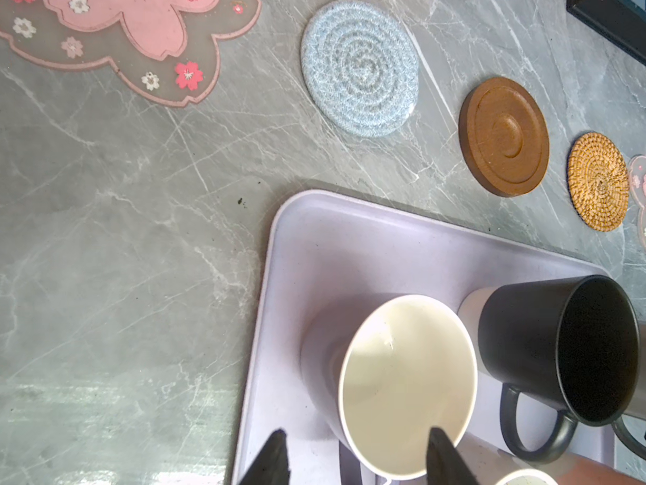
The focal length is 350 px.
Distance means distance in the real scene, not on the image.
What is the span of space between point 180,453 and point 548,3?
1.750 ft

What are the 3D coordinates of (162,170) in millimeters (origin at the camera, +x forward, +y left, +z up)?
(238, 100, 43)

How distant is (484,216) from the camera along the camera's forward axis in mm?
324

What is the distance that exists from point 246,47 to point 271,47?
1.9 cm

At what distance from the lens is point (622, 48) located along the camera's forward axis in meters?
0.42

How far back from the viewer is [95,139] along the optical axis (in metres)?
0.23

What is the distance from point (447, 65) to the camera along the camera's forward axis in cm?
32.5

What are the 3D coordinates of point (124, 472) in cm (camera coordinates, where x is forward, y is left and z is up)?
(21.6, 11.3, -12.4)

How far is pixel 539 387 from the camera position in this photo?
0.21 metres

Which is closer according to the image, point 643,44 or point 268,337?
point 268,337

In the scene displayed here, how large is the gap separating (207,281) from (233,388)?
0.07 meters

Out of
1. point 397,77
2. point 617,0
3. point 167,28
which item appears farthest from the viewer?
point 617,0

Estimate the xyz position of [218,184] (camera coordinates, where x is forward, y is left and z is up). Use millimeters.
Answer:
(248, 69, 36)

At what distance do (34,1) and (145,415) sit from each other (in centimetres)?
23.3

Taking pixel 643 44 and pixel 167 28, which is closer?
pixel 167 28

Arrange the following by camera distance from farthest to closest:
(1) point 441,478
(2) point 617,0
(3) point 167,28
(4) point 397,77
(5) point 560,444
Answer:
1. (2) point 617,0
2. (4) point 397,77
3. (3) point 167,28
4. (5) point 560,444
5. (1) point 441,478

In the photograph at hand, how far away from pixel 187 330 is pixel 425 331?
0.15 metres

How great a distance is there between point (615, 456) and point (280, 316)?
37.6 cm

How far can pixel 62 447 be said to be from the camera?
20.9 centimetres

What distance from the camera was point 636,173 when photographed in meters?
0.41

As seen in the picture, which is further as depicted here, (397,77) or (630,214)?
(630,214)

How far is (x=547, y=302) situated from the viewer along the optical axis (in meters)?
0.22

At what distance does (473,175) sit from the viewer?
32.3 cm
